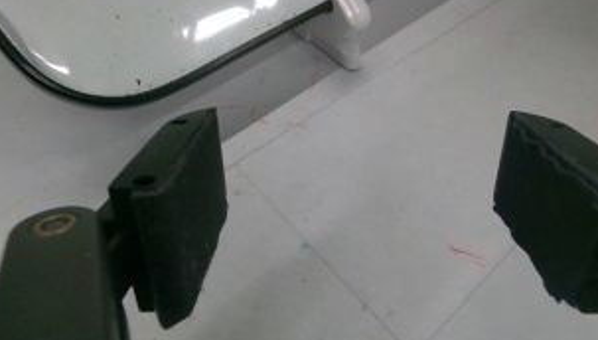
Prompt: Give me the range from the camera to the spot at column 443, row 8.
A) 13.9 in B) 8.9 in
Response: B) 8.9 in

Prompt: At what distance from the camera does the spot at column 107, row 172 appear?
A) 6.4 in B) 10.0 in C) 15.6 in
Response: A) 6.4 in

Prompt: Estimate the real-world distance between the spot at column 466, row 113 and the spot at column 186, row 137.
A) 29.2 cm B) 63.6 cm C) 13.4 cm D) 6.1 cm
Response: C) 13.4 cm

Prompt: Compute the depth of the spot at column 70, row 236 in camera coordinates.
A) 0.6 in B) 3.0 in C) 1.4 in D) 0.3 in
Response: B) 3.0 in

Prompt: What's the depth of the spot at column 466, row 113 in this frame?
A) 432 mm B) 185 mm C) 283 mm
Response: B) 185 mm

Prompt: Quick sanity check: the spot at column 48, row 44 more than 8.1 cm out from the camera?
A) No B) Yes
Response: B) Yes

